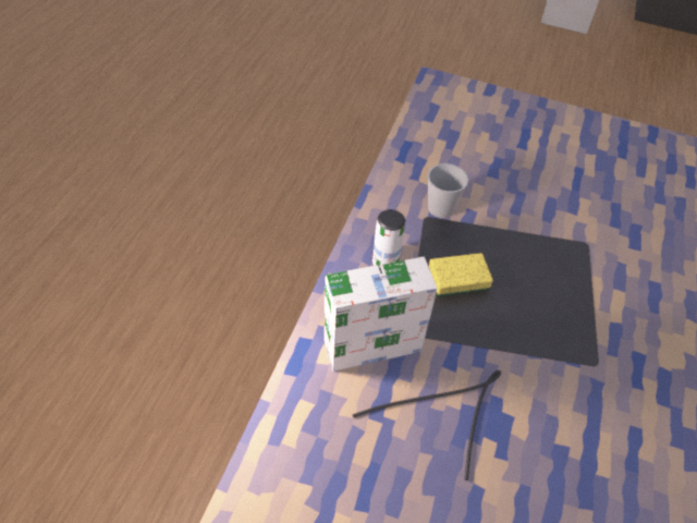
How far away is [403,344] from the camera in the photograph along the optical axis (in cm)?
108.8

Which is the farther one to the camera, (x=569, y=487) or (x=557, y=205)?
(x=557, y=205)

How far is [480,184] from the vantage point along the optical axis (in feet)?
4.60

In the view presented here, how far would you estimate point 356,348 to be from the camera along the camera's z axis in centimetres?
105.2

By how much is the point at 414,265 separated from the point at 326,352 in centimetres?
24.9

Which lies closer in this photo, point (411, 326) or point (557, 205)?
point (411, 326)

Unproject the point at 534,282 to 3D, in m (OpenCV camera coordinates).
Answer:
(0.375, 0.043, 1.233)

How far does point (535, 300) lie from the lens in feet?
3.96

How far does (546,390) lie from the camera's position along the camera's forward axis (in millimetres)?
1087

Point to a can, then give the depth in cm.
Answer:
[388,236], 114.9 cm

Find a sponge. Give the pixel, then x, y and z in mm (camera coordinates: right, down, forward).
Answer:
(460, 274), at (219, 24, 1202)

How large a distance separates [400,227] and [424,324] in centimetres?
19.4

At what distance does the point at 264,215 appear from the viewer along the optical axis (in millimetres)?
2364

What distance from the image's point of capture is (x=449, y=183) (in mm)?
1335

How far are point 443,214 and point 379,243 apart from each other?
217mm

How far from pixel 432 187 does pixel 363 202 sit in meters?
0.17

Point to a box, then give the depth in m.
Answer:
(377, 312), 0.979 m

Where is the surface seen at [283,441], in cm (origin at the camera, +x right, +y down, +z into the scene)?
(-10.5, 29.3, 101.6)

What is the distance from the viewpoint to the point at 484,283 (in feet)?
3.93
